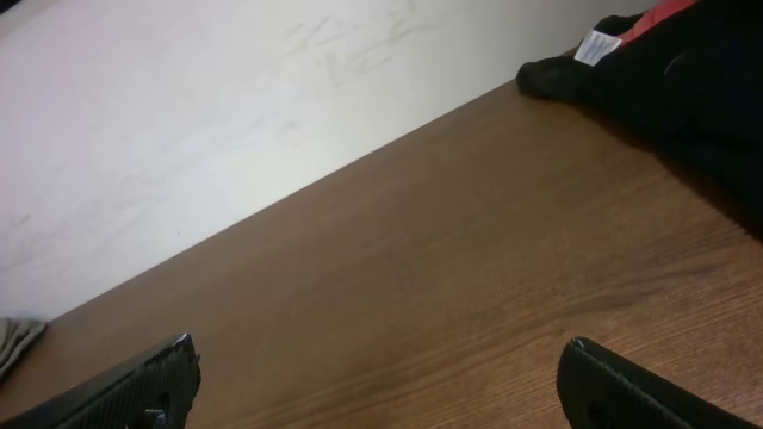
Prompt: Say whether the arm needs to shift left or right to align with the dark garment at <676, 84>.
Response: Right

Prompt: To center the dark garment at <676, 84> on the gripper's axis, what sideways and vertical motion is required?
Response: 0.246 meters to the right / 0.037 meters up

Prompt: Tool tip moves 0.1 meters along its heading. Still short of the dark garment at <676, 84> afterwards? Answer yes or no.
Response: Yes

